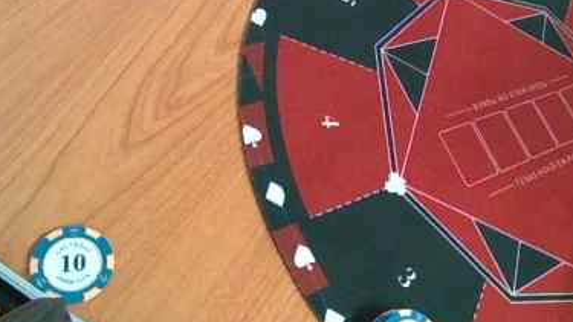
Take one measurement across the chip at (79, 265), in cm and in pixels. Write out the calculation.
True span ≈ 4.1 cm
Edges: (34, 248), (111, 278)
Apparent span = √((111 − 34)² + (278 − 248)²) = 83 px
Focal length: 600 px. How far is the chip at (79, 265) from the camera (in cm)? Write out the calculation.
Depth = focal length × true span / apparent span = 600 × 4.1 / 83 = 29.6 cm
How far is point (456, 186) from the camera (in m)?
0.43
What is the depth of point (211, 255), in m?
0.34
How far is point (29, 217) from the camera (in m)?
0.31
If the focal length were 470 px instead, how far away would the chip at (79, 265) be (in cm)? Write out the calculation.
Depth = focal length × true span / apparent span = 470 × 4.1 / 83 = 23.2 cm
